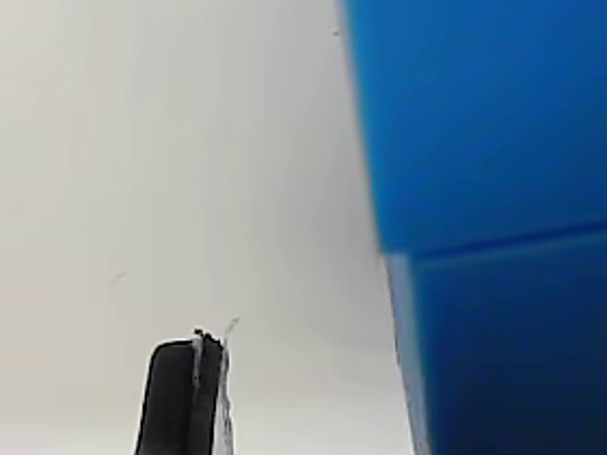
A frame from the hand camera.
Input: Which one is closer up, the point at [264, 48] or the point at [35, 419]?
Output: point at [264, 48]
Input: In this image, is the point at [286, 78] over 0.3 m away from the camera? Yes or no?
Output: No
Input: how far away is the point at [147, 201] from the point at [35, 419]
Answer in m. Roughly is fine. Leave out the unit.
Output: 0.04
Input: Tell me the distance from the viewpoint to the point at [63, 214]. Answer in m. Roughly is fine. Leave out the unit.
Output: 0.17
Input: Tell me the distance from the camera to the point at [191, 111]. Answer in m. Roughly is fine. Leave out the unit.
Output: 0.16
Input: Tell me how far it is between the point at [63, 214] and the point at [83, 50]. Answer in m. Roughly is fine. Leave out the unit.
Output: 0.02
Input: What is the true 3D distance from the point at [286, 78] to the point at [191, 111] (m)? Roughly is fine. Leave out the unit.
Output: 0.01
